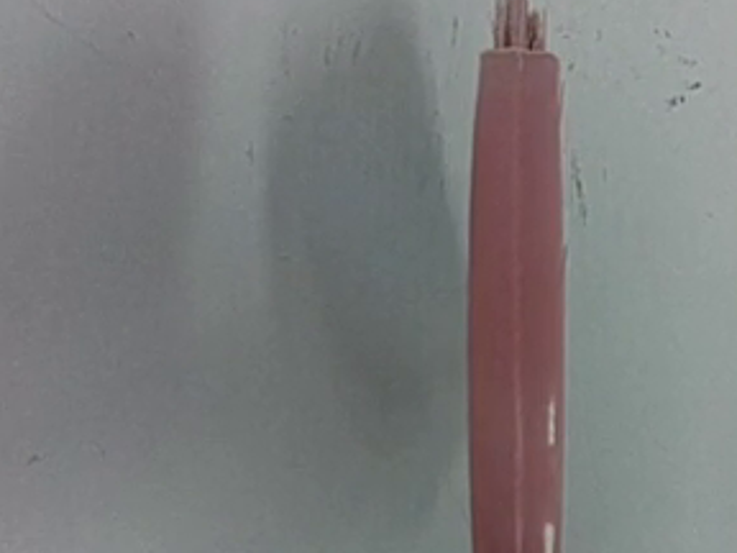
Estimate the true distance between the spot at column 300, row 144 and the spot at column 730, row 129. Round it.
About 15 centimetres apart.
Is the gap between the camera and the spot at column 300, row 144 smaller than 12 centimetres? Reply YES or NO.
NO
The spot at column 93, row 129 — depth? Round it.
Maybe 22 centimetres.
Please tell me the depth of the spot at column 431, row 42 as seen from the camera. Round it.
Close to 26 centimetres.
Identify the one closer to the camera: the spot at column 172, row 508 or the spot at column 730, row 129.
The spot at column 172, row 508, by the look of it.
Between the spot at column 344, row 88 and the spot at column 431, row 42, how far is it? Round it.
It's about 3 centimetres.
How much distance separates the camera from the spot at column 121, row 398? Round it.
22 centimetres.
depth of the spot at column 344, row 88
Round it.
The depth is 25 centimetres.
